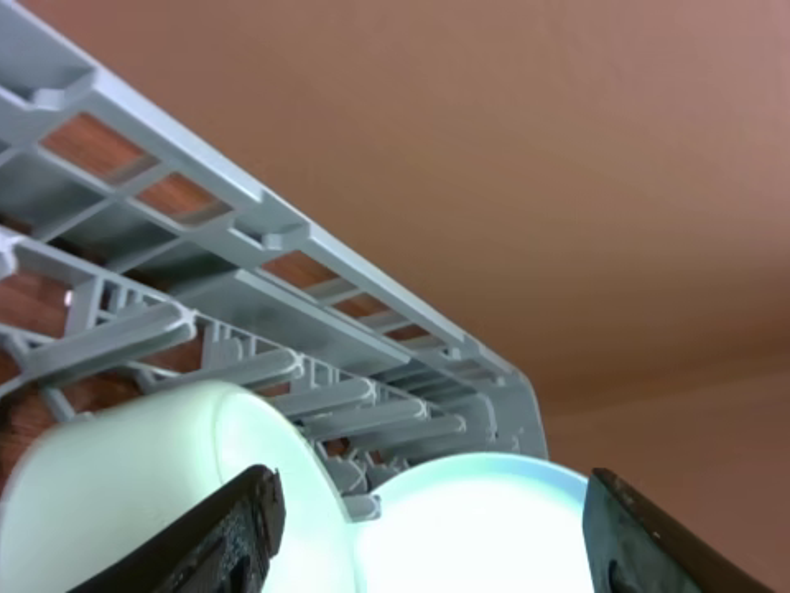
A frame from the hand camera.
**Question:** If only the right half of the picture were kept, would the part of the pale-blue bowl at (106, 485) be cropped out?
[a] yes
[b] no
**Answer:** a

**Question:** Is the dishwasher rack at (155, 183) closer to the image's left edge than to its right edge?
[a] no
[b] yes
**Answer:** b

